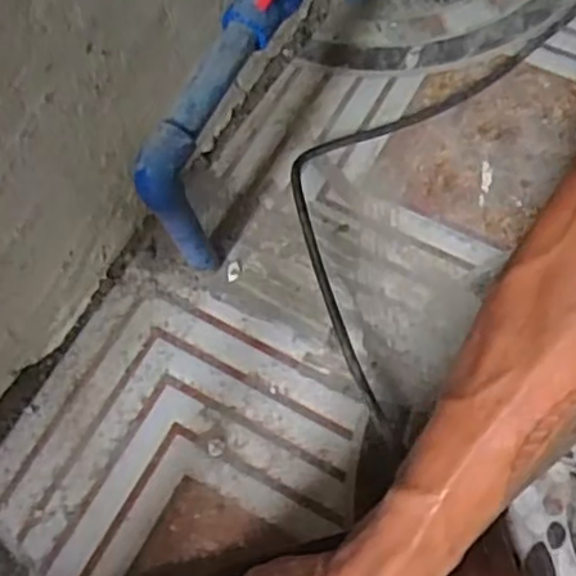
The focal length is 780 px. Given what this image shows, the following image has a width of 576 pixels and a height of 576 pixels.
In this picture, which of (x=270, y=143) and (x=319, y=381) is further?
(x=270, y=143)

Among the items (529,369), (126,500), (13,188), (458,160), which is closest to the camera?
(529,369)

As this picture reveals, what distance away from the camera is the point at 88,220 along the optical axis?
51.7 centimetres

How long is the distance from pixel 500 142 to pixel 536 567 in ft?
0.97

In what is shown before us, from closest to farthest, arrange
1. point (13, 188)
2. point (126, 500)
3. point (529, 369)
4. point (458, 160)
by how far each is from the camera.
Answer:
point (529, 369), point (13, 188), point (126, 500), point (458, 160)

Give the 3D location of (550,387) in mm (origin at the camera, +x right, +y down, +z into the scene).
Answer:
(98, 36, 287)

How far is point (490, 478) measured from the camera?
0.30 meters

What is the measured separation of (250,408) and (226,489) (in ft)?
0.17

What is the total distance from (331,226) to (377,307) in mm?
71

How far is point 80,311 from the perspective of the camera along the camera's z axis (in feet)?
1.83

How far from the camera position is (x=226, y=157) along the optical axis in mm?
592

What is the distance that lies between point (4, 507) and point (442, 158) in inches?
15.01

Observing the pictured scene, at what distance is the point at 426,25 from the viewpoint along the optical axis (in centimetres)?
61.8

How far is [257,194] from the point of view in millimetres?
577

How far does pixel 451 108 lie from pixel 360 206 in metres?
0.11

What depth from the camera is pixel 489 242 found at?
54.4 cm

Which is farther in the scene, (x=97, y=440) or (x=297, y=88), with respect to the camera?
(x=297, y=88)

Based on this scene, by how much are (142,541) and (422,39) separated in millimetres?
425

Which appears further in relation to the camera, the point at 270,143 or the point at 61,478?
the point at 270,143

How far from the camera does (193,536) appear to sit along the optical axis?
0.49 meters

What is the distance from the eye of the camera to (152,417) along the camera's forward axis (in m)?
0.53

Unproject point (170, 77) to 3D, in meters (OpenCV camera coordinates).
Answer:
(-0.080, -0.145, 0.527)

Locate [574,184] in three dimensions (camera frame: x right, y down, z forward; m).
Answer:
(0.106, -0.039, 0.279)
